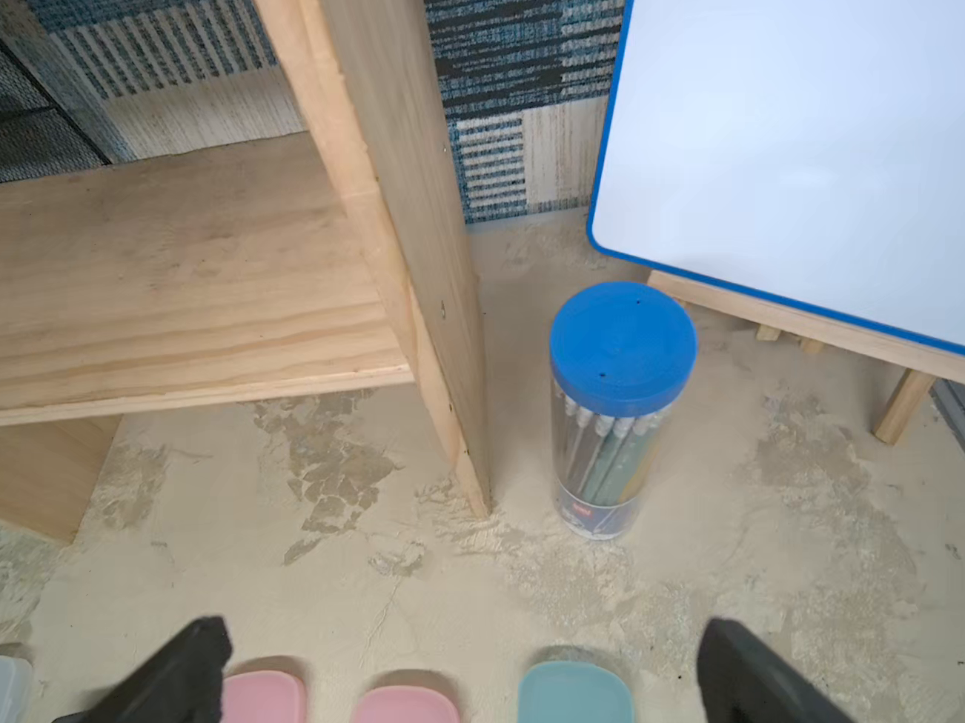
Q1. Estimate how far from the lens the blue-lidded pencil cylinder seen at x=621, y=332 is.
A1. 24.0 centimetres

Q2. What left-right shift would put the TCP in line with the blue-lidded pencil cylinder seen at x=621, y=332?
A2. Right 7.5 centimetres

